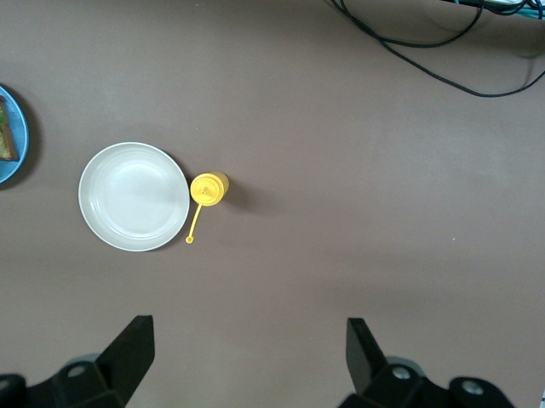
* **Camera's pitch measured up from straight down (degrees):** 7
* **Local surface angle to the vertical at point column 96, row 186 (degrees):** 66
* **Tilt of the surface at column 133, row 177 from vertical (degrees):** 89
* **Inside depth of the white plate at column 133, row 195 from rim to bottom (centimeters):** 1.9
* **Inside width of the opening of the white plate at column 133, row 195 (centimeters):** 18.5
